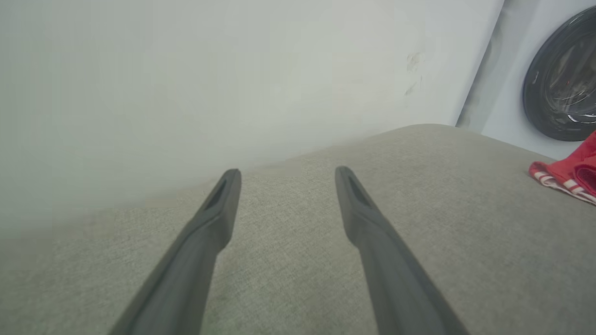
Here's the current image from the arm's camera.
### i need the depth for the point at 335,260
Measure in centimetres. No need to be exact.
16 cm.

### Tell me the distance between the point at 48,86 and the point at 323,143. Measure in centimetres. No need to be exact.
46 cm.

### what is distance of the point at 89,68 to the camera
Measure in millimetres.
265 mm.

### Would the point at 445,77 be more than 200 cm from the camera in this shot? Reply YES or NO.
NO.

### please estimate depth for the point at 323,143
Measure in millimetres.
561 mm.

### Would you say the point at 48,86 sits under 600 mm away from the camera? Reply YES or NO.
YES.

